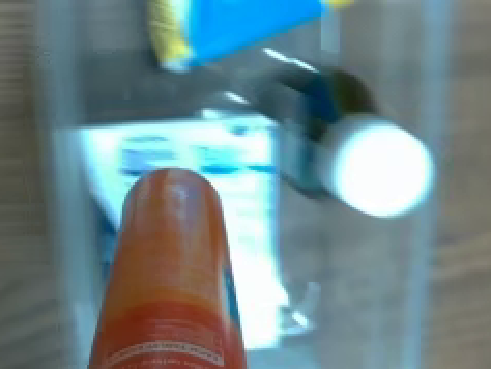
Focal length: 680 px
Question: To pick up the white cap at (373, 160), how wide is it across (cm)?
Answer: 3.8 centimeters

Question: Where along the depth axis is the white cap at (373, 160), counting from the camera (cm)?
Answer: 21.7 centimeters

